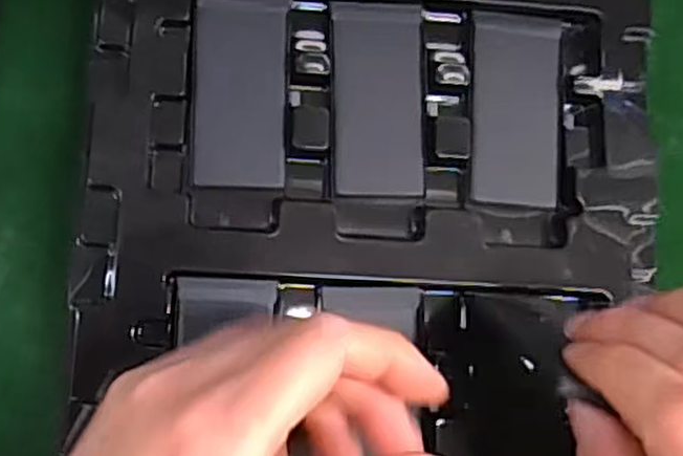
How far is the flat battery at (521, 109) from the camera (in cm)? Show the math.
Edges: (518, 16), (513, 205)
True span ≈ 7.4 cm
Span in the image = √((518 - 513)² + (205 - 16)²) = 189 px
Focal length ≈ 750 px
Depth = focal length × true span / span in the image = 750 × 7.4 / 189 = 29.4 cm
